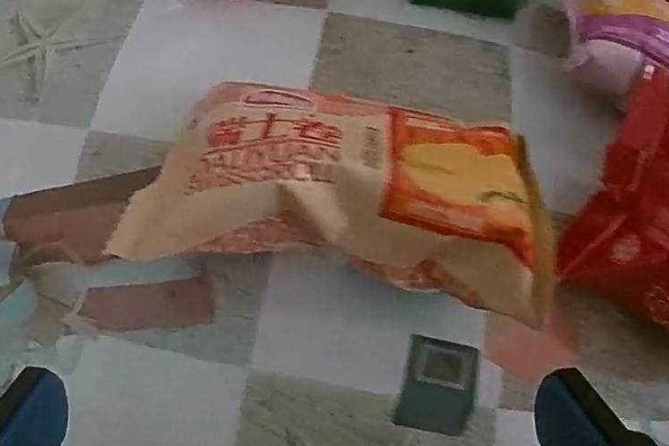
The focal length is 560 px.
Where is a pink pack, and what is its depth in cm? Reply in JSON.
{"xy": [623, 27], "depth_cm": 14.0}
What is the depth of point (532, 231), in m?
0.12
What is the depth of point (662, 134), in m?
0.13
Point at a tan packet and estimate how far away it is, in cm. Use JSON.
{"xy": [433, 202], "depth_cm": 11.2}
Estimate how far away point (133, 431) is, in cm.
13.2
